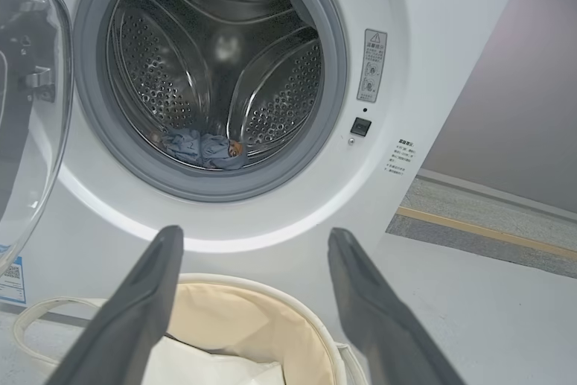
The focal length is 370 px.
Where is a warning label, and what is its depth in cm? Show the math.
Position in the image: (376, 37)
Edge pixels: (367, 101), (376, 31)
Size in the image = √((376 − 367)² + (101 − 31)²) = 71 px
True size ≈ 8.4 cm
Depth = focal length × true size / size in the image = 370 × 8.4 / 71 = 43.8 cm
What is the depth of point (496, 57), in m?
1.277
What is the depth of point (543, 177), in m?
1.505
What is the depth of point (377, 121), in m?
0.481
